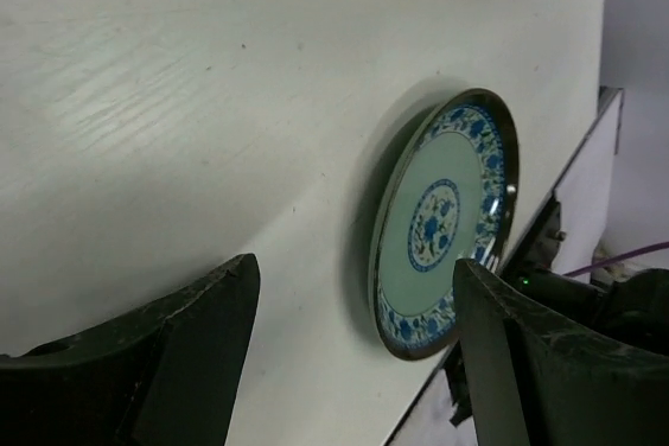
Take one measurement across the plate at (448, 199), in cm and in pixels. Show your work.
Physical size ≈ 14.4 cm
Edge pixels: (409, 359), (476, 89)
Size in the image = √((476 - 409)² + (359 - 89)²) = 278 px
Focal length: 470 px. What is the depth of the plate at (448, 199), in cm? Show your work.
Distance = focal length · physical size / size in the image = 470 · 14.4 / 278 = 24.3 cm
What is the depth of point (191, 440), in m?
0.099
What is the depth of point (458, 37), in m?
0.235
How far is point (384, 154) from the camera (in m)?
0.213
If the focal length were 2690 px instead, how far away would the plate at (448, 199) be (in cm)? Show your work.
Distance = focal length · physical size / size in the image = 2690 · 14.4 / 278 = 139.3 cm
